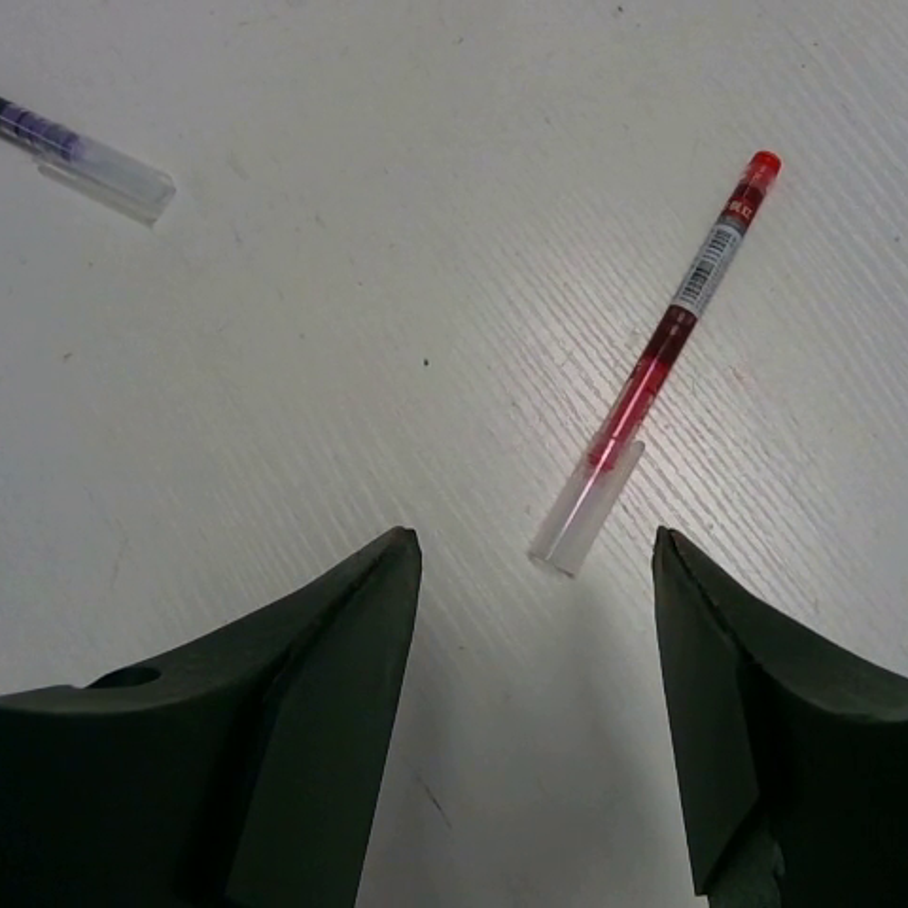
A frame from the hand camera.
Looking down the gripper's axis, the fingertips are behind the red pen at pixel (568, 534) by four centimetres.
